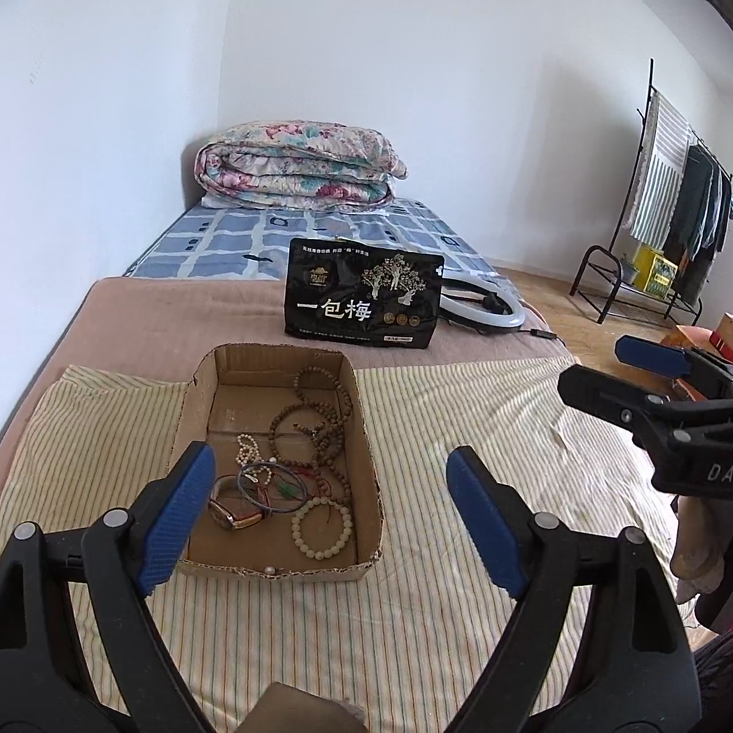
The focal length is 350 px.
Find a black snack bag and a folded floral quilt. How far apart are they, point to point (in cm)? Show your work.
Black snack bag: pixel (362, 299), depth ≈ 51.5 cm
Folded floral quilt: pixel (296, 169), depth ≈ 107.3 cm
Gap across the image ≈ 57.7 cm
Depth gap = 107.3 - 51.5 = 55.8 cm
Total distance = sqrt(gap across the image^2 + depth gap^2) = sqrt(57.7^2 + 55.8^2) = 80.3 cm
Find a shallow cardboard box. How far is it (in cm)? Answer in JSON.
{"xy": [272, 357], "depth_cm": 41.5}
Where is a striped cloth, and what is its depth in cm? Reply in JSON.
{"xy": [461, 416], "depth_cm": 43.4}
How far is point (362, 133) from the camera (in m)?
1.019
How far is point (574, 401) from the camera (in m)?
0.119
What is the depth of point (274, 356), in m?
0.415
